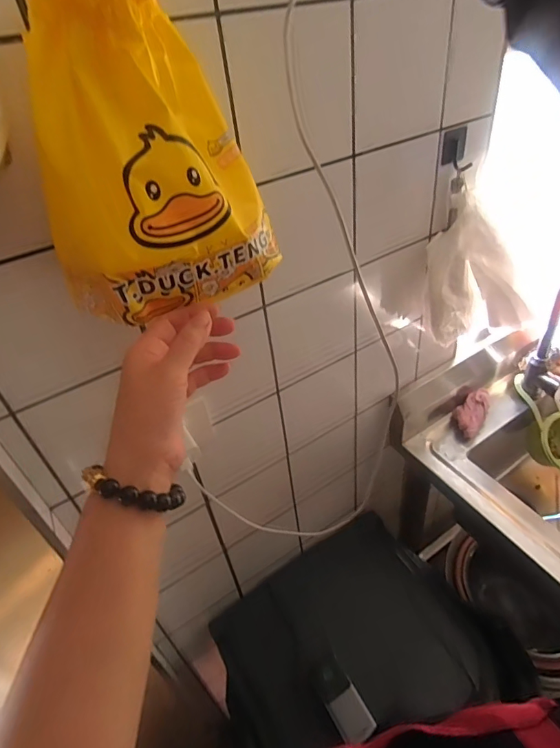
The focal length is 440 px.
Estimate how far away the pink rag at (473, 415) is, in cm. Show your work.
Endpoints: (489, 393), (456, 432)
Real size ≈ 10.5 cm
Apparent size = √((489 - 456)² + (432 - 393)²) = 51 px
Depth = focal length × real size / apparent size = 440 × 10.5 / 51 = 90.6 cm
